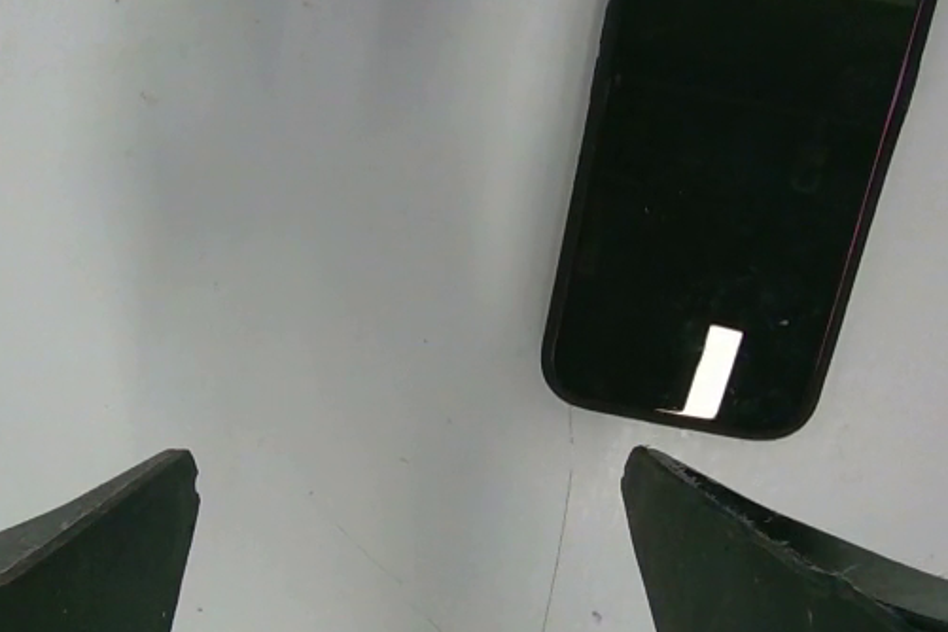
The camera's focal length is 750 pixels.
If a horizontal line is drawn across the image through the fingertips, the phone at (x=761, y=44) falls above it.
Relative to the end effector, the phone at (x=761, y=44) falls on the right.
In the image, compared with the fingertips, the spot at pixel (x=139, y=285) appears higher.
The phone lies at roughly 18 centimeters from the camera.
